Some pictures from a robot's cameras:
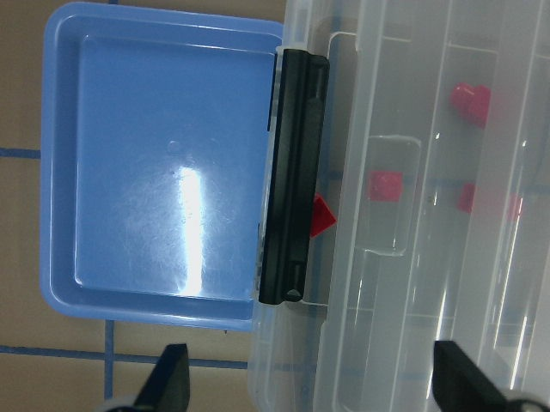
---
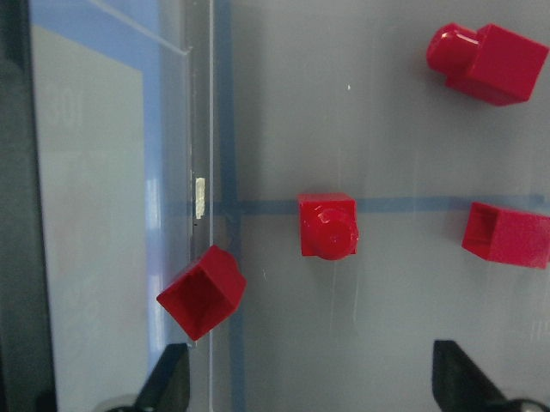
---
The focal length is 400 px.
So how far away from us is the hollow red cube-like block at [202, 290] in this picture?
About 8.4 inches.
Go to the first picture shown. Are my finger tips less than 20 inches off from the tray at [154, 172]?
Yep.
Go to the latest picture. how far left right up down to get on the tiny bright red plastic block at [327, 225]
Right 0.5 inches / up 1.7 inches.
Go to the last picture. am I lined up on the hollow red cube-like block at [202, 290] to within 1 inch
Nope.
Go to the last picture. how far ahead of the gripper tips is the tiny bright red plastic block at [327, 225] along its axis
About 2.1 inches.
